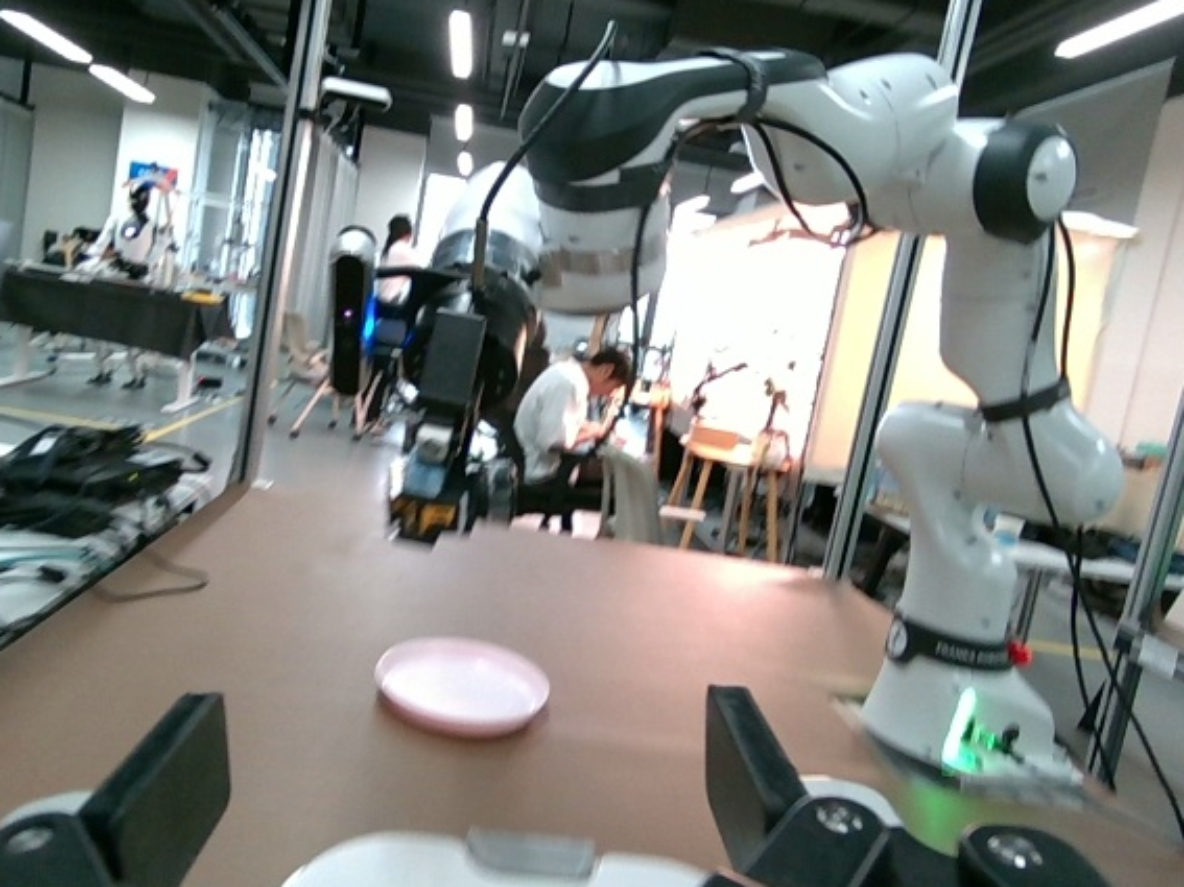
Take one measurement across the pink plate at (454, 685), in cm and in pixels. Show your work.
Real size ≈ 19.2 cm
Edges: (376, 686), (548, 686)
Size in pixels = 548 − 376 = 172 px
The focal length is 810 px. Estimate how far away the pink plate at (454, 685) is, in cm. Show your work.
Distance = focal length × real size ÷ size in pixels = 810 × 19.2 ÷ 172 = 90.4 cm
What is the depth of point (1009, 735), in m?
0.89
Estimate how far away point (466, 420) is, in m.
0.54
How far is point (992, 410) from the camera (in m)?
0.80
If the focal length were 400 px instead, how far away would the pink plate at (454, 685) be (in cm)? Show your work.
Distance = focal length × real size ÷ size in pixels = 400 × 19.2 ÷ 172 = 44.7 cm
